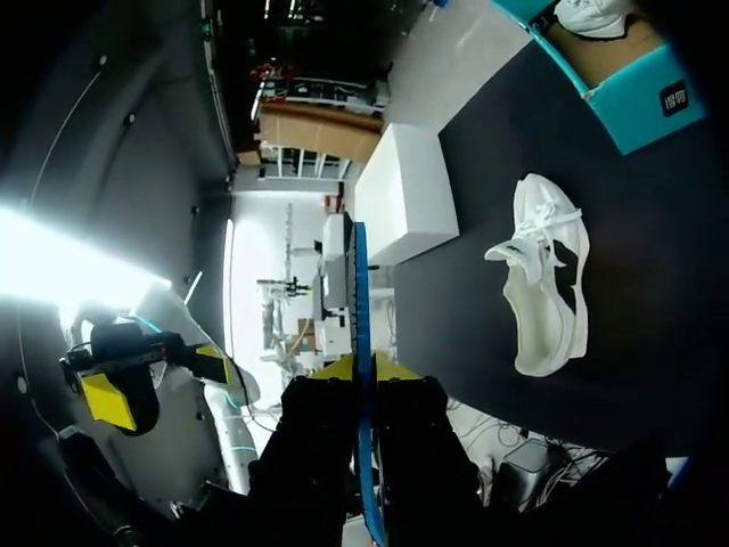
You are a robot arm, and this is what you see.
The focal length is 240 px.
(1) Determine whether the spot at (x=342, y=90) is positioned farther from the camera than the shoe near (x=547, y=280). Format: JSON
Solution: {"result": true}
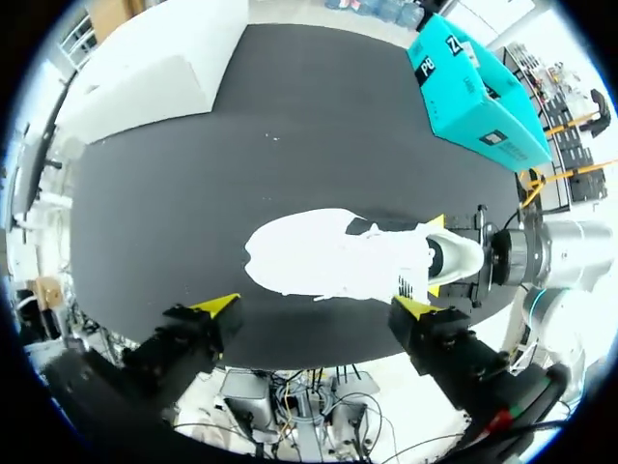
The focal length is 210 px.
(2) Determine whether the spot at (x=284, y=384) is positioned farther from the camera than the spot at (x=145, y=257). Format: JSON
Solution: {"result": true}
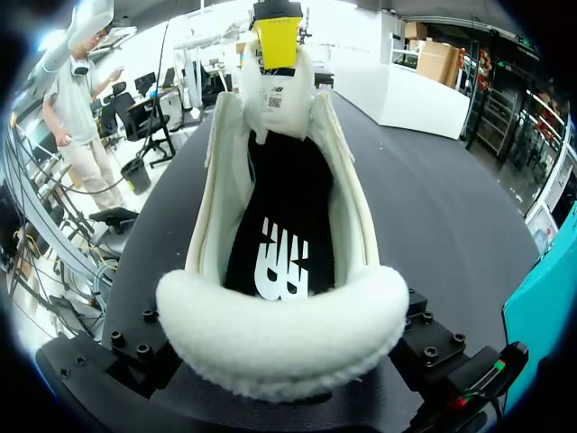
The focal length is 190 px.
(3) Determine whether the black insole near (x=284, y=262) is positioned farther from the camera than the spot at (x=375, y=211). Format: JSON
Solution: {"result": false}
